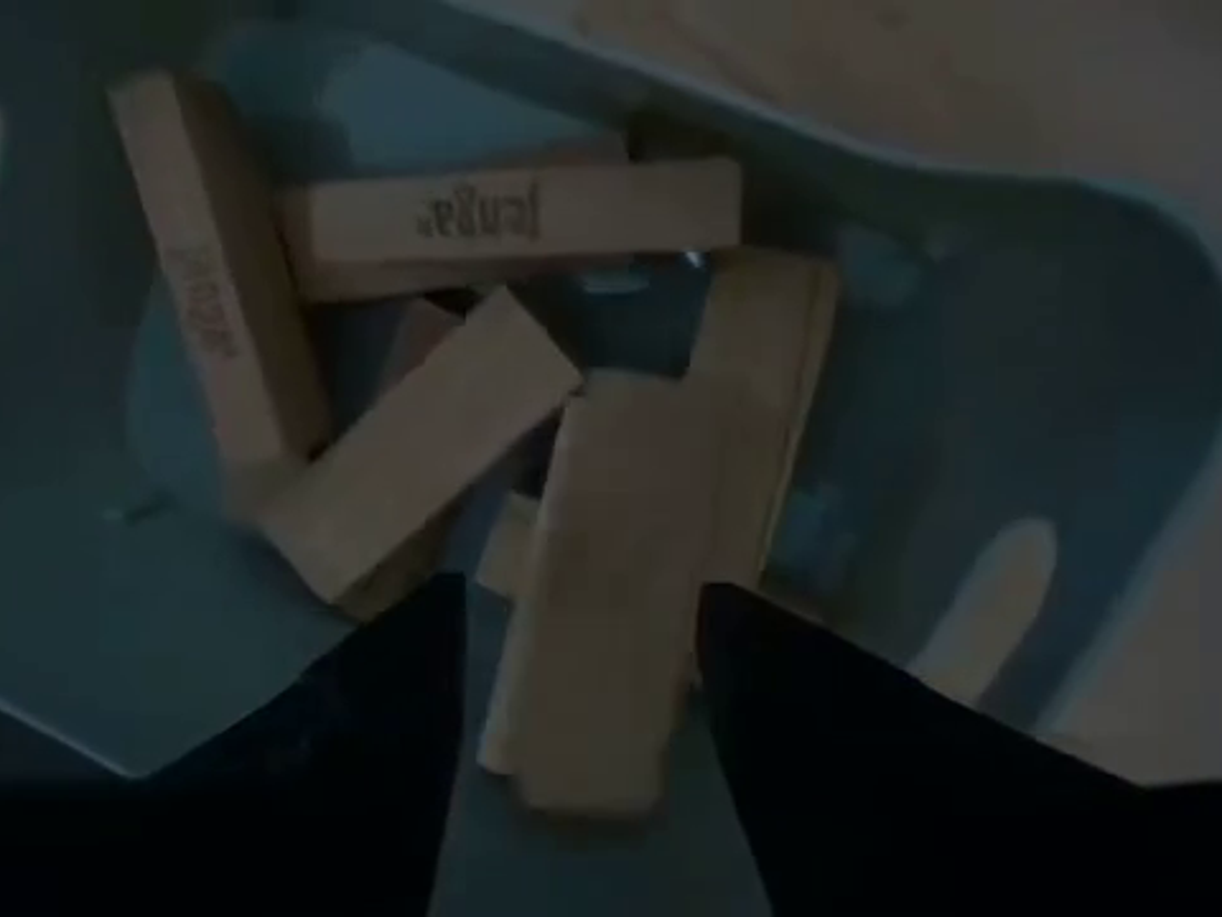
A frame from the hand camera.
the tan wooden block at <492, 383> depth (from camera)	0.16 m.
